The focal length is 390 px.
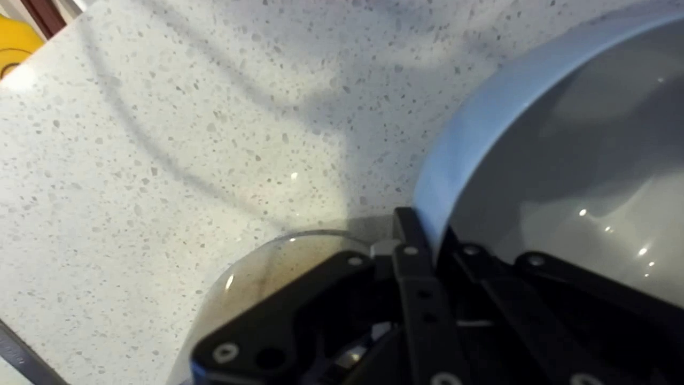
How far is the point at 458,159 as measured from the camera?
0.446ft

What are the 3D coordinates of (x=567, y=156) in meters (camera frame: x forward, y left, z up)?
(0.193, -0.109, 0.018)

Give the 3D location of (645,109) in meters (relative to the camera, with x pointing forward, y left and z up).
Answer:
(0.177, -0.136, 0.038)

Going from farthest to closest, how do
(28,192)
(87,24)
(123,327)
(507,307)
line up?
(123,327), (28,192), (87,24), (507,307)

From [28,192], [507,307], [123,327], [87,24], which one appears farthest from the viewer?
[123,327]

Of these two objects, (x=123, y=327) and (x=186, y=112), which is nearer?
(x=186, y=112)

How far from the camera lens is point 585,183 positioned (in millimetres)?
202

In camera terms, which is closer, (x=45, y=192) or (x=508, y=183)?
(x=508, y=183)

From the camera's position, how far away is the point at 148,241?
0.24 metres

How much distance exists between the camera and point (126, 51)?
195 mm

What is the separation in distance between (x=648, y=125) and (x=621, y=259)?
7.2 centimetres

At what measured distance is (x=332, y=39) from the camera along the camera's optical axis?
0.648 ft

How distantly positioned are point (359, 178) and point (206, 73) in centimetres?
10.0

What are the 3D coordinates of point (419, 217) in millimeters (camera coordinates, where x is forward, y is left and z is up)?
(158, -30, -10)

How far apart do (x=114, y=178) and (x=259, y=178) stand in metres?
0.08

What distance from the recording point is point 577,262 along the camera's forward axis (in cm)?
21.1

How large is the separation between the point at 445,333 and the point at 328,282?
37 millimetres

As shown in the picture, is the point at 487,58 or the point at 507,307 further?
the point at 487,58

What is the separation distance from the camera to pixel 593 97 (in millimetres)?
173

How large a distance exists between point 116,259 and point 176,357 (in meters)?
0.09

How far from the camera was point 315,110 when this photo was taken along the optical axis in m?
0.21

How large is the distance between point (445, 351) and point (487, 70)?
0.17m

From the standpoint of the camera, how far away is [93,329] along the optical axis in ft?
0.86
